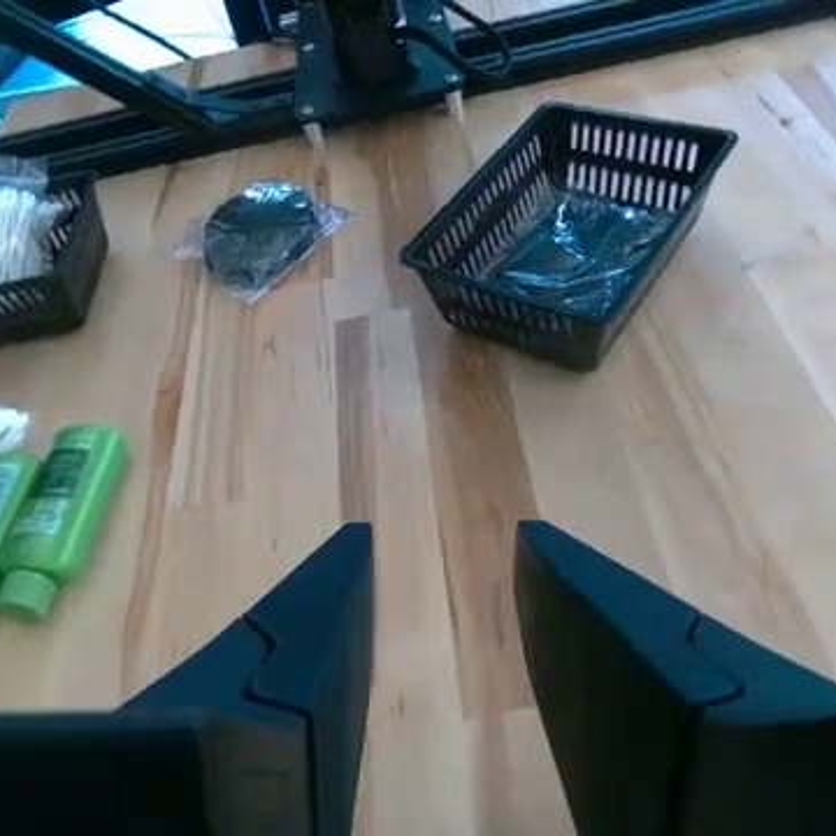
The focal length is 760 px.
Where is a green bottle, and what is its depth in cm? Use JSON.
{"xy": [52, 535], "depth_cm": 34.0}
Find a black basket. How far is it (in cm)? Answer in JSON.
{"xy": [639, 161], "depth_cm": 41.9}
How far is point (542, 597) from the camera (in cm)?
9.1
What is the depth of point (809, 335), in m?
0.358
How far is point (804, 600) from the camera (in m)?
0.279
